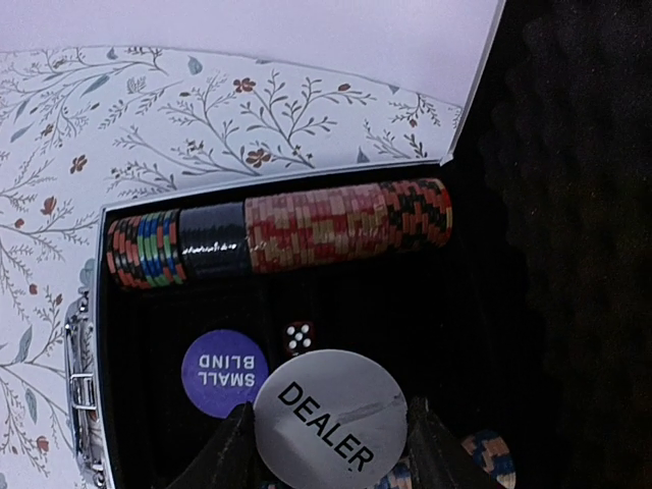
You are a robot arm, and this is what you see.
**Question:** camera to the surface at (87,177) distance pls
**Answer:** Around 21.2 cm.

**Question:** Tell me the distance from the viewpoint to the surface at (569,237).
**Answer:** Around 11.2 cm.

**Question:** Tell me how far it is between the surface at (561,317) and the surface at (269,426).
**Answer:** Around 12.3 cm.

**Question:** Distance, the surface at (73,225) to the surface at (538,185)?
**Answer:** Around 27.6 cm.

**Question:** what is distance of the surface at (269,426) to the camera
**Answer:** Around 9.1 cm.

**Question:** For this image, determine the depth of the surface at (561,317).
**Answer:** Around 12.3 cm.

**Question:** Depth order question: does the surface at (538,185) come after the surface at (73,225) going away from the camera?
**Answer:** No.

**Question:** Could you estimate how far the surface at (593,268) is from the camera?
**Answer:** Around 10.0 cm.

